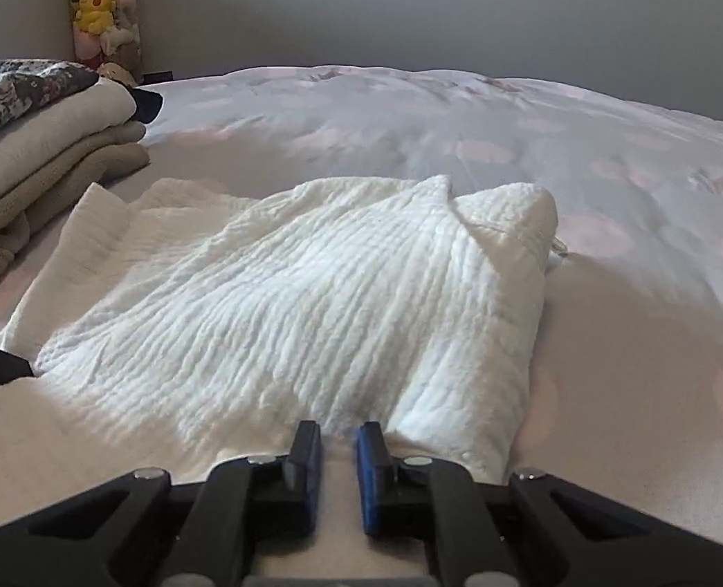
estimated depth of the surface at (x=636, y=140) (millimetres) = 585
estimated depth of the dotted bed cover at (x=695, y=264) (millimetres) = 306
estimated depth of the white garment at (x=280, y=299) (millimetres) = 170
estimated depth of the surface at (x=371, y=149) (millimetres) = 490
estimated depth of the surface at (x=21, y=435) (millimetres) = 143
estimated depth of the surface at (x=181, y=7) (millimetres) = 1696
